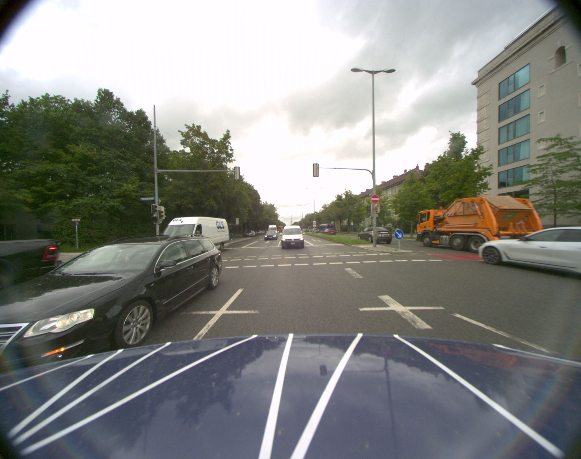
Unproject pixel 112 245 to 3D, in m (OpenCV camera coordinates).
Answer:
(-16.31, 1.21, 18.59)

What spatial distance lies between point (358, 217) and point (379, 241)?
1234 inches

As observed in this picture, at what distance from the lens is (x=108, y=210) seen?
17.2m

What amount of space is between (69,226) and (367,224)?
72.2 m

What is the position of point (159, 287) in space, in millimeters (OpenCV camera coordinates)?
(-2109, 888, 3245)

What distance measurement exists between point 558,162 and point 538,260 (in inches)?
903

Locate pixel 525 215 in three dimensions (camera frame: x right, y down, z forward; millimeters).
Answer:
(11732, -797, 10249)

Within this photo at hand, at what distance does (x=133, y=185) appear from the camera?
1917 cm

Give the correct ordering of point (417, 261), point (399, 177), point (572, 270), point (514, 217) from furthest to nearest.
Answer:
point (399, 177) > point (514, 217) > point (417, 261) > point (572, 270)

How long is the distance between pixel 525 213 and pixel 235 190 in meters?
24.9

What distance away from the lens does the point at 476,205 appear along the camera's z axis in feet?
39.5

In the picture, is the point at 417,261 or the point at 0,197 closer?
the point at 417,261

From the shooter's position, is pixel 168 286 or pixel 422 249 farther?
pixel 422 249

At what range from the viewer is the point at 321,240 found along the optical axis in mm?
26308

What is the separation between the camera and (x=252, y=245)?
21.9m

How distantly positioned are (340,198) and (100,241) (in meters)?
48.9

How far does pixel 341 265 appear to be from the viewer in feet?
29.0

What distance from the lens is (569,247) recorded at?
5641 mm

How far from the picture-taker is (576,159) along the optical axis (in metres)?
16.5

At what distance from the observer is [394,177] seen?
208 ft

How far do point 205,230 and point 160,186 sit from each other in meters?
17.8

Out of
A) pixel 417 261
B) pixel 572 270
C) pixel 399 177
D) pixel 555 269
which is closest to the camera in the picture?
pixel 572 270

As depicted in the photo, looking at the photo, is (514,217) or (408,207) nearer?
(514,217)
